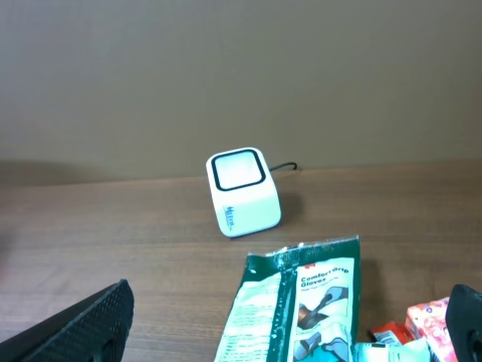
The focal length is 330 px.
**If the camera may only move in a straight line, which of the packet seen at (291, 322) or the white scanner is the shorter trip to bump?
Options: the white scanner | the packet**
the packet

**If a sensor reports each object's distance from the lens in meters, which reading would be higher, the white scanner or the packet seen at (291, 322)?
Options: the packet | the white scanner**
the white scanner

**If the screen darkens row by row starting at the bottom, which of the packet seen at (291, 322) or the white scanner goes dark first?
Options: the packet | the white scanner**
the packet

**For a loop over y counting up from 0 in top-left-origin pixel coordinates, which is reached first, the packet seen at (291, 322) or the white scanner?
Options: the white scanner | the packet**
the white scanner

